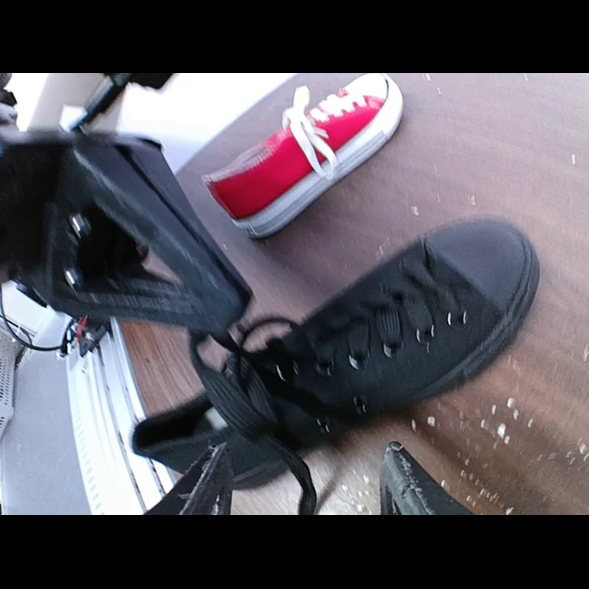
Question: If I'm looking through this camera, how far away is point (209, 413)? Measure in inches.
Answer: 6.1 inches.

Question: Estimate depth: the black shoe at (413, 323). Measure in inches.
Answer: 5.3 inches.

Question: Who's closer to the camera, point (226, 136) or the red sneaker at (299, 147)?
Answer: The red sneaker at (299, 147).

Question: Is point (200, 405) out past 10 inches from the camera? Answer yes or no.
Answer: No.

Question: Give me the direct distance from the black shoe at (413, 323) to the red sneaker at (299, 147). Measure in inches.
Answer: 7.9 inches.

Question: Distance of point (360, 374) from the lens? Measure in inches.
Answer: 5.3 inches.

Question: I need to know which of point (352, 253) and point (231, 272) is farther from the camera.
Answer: Point (352, 253).

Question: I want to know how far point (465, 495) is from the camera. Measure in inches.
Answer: 4.7 inches.

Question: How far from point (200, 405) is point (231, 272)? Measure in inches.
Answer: 3.7 inches.

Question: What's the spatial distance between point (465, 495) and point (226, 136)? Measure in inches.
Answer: 23.6 inches.

